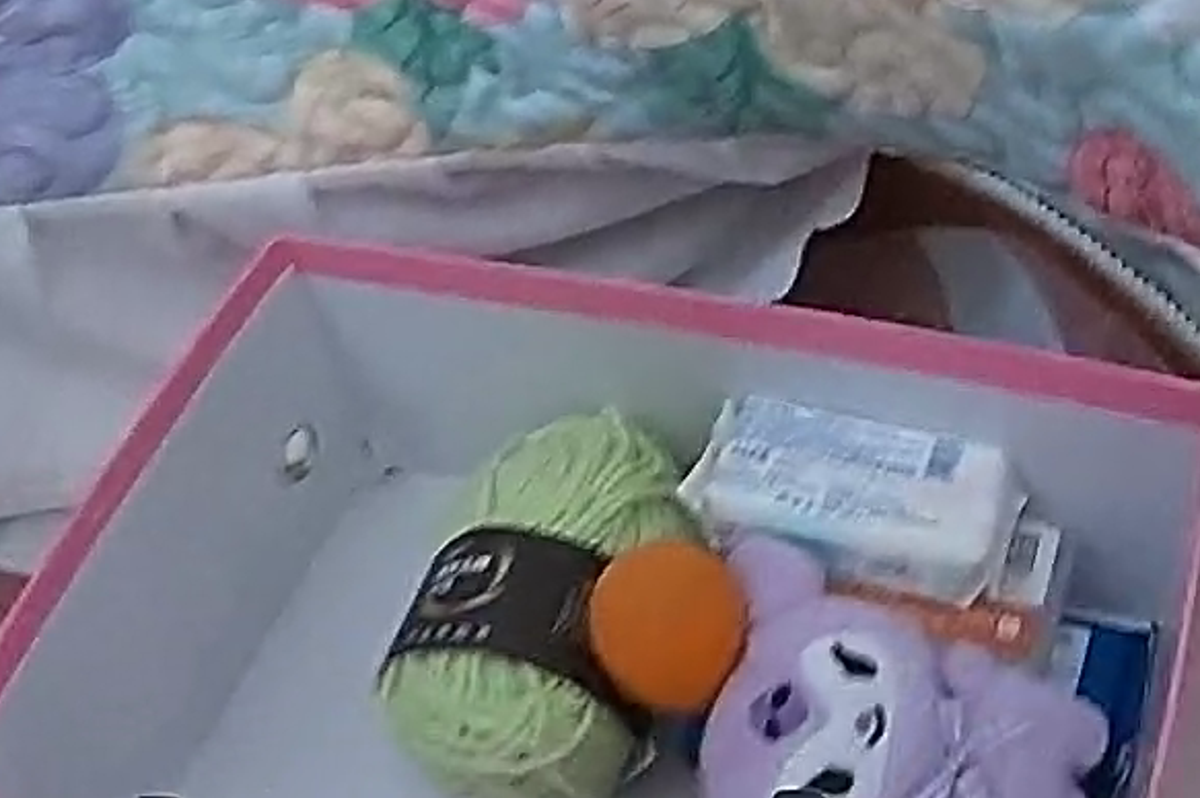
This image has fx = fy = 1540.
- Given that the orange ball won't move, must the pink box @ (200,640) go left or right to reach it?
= right
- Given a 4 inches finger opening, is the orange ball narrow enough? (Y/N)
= Y
